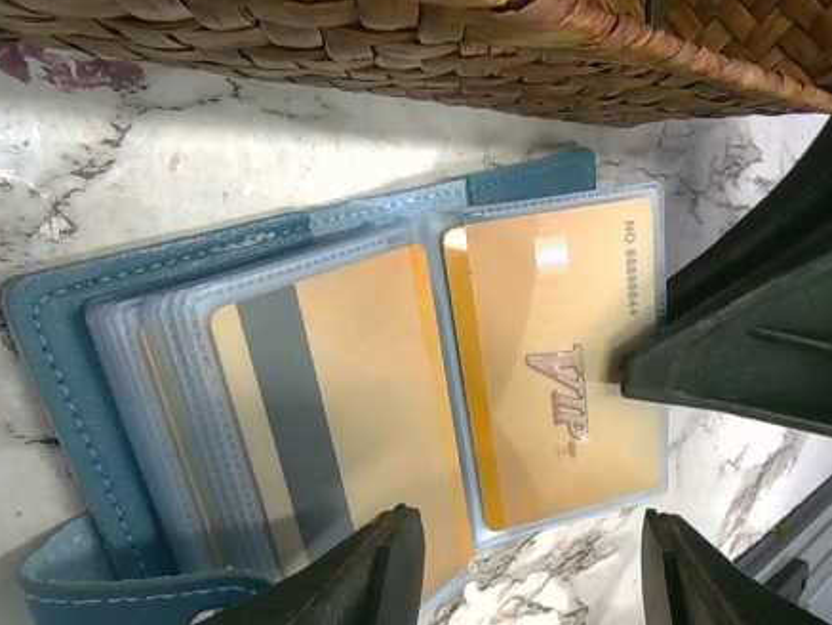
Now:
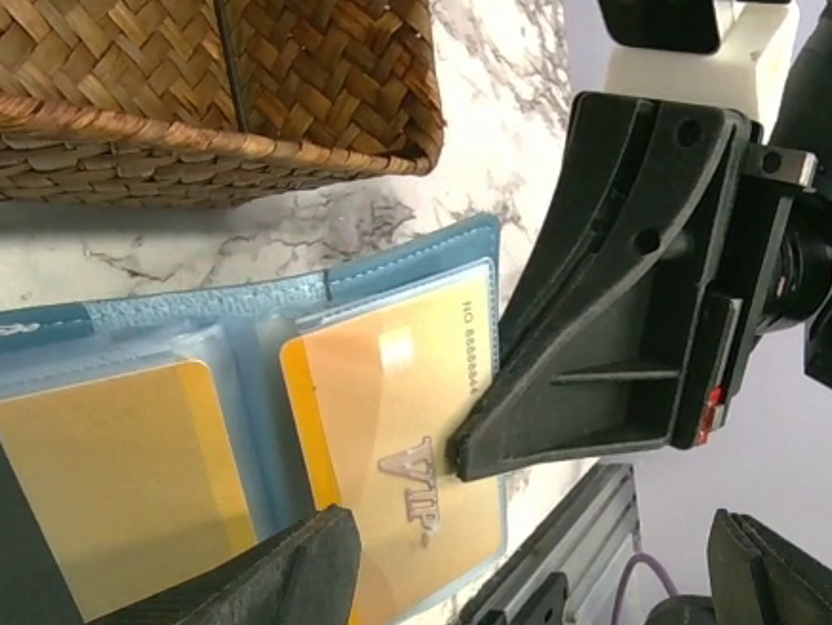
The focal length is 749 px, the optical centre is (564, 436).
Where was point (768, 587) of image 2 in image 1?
on the gripper
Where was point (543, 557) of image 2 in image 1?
[788, 541]
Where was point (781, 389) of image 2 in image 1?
out of view
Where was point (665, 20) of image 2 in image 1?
moved
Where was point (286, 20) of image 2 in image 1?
out of view
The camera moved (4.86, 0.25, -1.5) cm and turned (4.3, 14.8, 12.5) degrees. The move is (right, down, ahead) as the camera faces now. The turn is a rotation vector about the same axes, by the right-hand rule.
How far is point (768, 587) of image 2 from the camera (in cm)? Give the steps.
Match in image 1: it moves with the camera, so can't triangulate
Depth by eye ≈ 11.3 cm
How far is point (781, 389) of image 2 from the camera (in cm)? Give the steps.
Match in image 1: out of view, so can't triangulate
Depth by eye ≈ 65.4 cm
